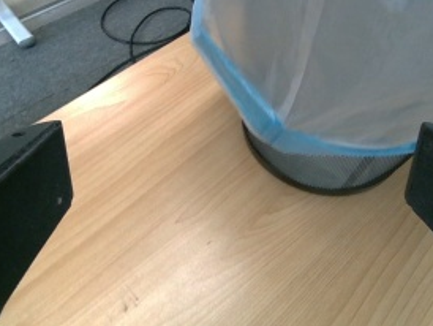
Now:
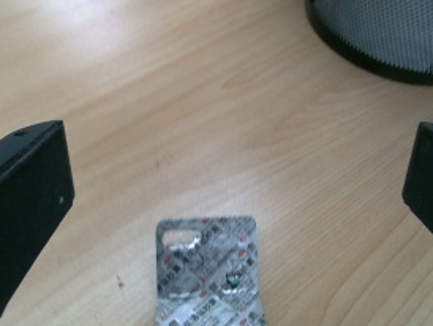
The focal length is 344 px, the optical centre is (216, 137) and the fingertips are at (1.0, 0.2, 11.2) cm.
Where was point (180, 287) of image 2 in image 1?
out of view
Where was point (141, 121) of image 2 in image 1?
[110, 266]
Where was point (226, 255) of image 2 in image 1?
out of view
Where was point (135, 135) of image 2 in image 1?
[106, 281]
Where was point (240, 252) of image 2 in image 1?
out of view
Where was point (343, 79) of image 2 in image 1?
[276, 199]
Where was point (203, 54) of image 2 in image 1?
[158, 191]
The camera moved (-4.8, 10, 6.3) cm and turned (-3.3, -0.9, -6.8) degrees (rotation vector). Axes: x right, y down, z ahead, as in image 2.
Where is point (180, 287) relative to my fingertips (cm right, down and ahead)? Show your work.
In image 1: out of view, so can't triangulate
Depth ≈ 19.0 cm
Right of the camera = (x − centre x) × depth / focal length = (180 − 216) × 19.0 / 344 = -2.0 cm
Down from the camera = (y − centre y) × depth / focal length = (287 − 137) × 19.0 / 344 = 8.3 cm
Offset = (right, down, depth) − fingertips = (-2.0, 8.3, 19.0) − (1.0, 0.2, 11.2) = (-3.0, 8.1, 7.8) cm
Would closing now pinch that exact spot? no
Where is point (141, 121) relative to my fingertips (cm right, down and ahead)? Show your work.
In image 1: (110, 266)
Lens distortion: small
Corrected for the turn = (110, 266) rotated by (3.3, 0.9, 6.8) degrees = (105, 231)
Disparity in y = 231 − 121 = 110 px
Pixels from centre = 231 − 137 = 94 px
Depth = (focal length × move down − pixels from centre × move ahead) / disparity = (344 × 10 − 94 × 6.3) / 110 = (3440 − 592.2) / 110 = 2847.8 / 110 = 25.9 cm
Right of the camera = (x − centre x) × depth / focal length = (141 − 216) × 25.9 / 344 = -5.6 cm
Down from the camera = (y − centre y) × depth / focal length = (121 − 137) × 25.9 / 344 = -1.2 cm
Offset = (right, down, depth) − fingertips = (-5.6, -1.2, 25.9) − (1.0, 0.2, 11.2) = (-6.6, -1.4, 14.7) cm
Would closing now pinch that exact spot? no
